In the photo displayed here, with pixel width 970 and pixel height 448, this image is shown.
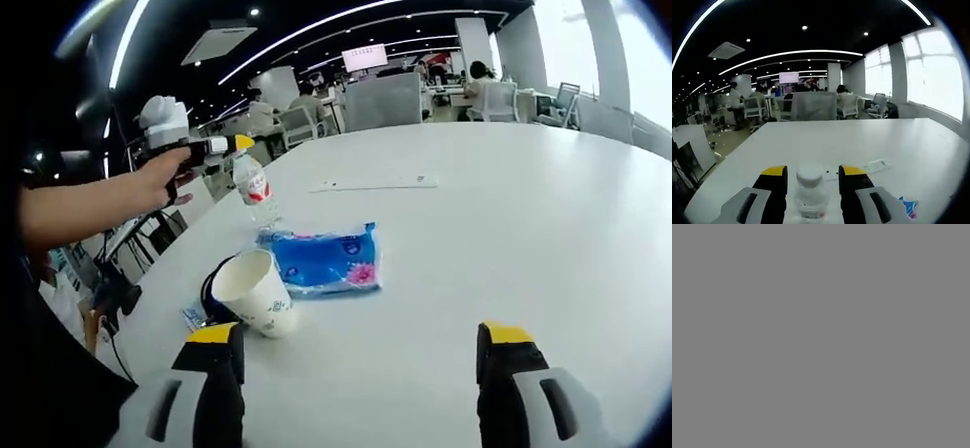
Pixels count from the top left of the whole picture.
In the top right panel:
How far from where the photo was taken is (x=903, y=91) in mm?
1891

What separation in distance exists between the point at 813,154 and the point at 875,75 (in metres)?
3.72

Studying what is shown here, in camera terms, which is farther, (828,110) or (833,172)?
(828,110)

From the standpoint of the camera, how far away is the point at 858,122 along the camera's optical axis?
2.334 ft

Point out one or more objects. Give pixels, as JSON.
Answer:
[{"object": "small clear water bottle", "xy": [810, 191]}]

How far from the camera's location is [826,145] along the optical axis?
18.08 inches

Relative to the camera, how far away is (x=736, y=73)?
134.61 inches

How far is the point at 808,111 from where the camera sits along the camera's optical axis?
0.97 m

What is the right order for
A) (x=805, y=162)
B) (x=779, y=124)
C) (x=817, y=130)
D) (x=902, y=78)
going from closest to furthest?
(x=805, y=162), (x=817, y=130), (x=779, y=124), (x=902, y=78)

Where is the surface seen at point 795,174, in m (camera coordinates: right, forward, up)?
(-0.086, 0.287, -0.209)

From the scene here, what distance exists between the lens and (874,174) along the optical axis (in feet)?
0.82

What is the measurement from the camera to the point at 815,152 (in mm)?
408

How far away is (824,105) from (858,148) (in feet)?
1.98

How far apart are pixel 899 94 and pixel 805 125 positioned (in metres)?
2.59

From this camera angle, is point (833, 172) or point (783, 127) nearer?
point (833, 172)

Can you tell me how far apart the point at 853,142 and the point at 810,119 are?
0.57 metres

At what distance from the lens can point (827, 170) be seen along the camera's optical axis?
1.001ft

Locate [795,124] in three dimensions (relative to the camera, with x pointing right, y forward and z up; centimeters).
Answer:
(-19.4, 75.1, -9.0)
